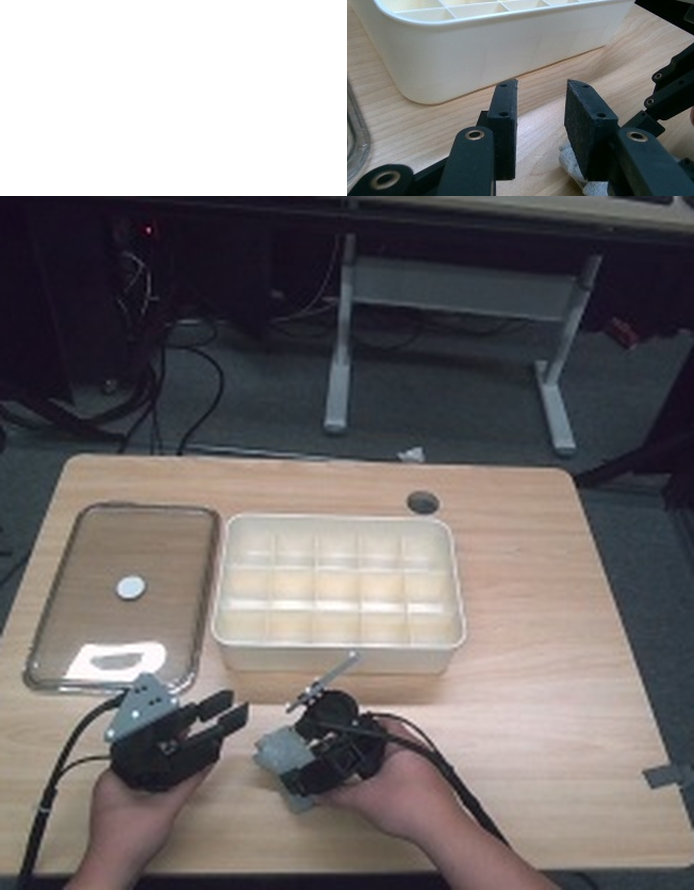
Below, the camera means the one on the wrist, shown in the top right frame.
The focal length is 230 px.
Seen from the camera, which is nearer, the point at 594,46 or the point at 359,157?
the point at 359,157

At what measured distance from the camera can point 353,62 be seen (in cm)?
19.1

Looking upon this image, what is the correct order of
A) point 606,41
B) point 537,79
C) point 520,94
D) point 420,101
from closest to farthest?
point 420,101 < point 520,94 < point 537,79 < point 606,41

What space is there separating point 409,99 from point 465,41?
0.071 m

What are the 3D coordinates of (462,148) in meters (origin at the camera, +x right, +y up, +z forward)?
(-0.016, -0.014, 0.063)

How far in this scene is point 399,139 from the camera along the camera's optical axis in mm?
155

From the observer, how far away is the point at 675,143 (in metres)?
0.220

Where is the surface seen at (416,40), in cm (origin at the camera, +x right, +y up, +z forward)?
(-6.0, 3.3, 13.0)

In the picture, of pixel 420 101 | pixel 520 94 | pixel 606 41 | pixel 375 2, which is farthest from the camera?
pixel 606 41

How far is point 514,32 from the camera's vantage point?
17.2cm

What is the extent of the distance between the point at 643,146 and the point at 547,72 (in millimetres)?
188

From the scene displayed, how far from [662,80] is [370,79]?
0.740ft

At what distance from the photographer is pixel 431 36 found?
131 millimetres

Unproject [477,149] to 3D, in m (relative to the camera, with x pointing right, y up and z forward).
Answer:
(-0.012, -0.014, 0.063)

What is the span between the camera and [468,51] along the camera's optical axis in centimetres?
15.7

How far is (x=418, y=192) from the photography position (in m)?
0.062

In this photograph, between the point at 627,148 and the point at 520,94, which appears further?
the point at 520,94

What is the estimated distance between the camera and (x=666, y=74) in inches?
6.61

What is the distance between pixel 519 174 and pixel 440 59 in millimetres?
93

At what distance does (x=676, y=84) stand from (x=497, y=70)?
13.2 cm

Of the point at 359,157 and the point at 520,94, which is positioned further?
the point at 520,94

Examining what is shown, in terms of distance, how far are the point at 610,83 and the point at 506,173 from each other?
215 mm

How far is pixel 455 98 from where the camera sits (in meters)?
0.192
